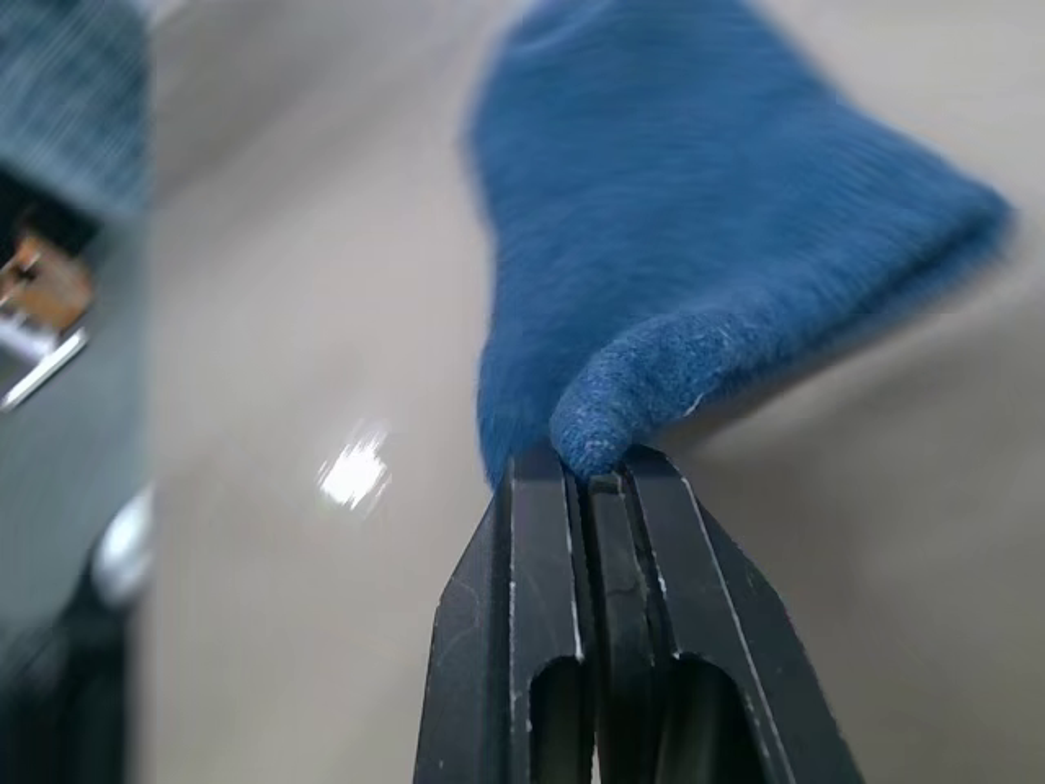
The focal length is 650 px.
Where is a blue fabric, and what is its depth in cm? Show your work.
Location: (706, 221)
Opposite edges: (498, 241), (1002, 229)
Size in pixels = sqrt((1002 - 498)^2 + (241 - 229)^2) = 504 px
Real size ≈ 9.6 cm
Depth = focal length * real size / size in pixels = 650 * 9.6 / 504 = 12.4 cm
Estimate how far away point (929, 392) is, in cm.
10.0
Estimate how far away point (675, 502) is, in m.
0.073
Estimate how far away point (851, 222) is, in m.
0.110
